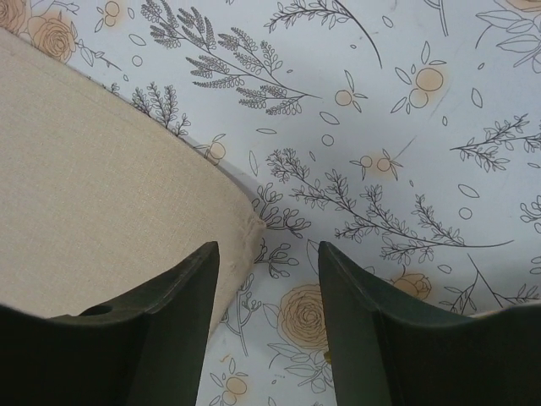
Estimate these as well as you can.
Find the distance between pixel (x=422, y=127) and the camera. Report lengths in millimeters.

About 166 millimeters.

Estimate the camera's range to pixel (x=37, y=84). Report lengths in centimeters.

About 19.9 centimeters.

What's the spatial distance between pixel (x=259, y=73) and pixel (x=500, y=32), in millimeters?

About 117 millimeters.

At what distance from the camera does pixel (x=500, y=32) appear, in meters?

About 0.155 meters.

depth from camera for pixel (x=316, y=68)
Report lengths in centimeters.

About 17.1 centimeters.

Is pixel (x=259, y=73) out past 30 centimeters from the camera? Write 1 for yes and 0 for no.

0

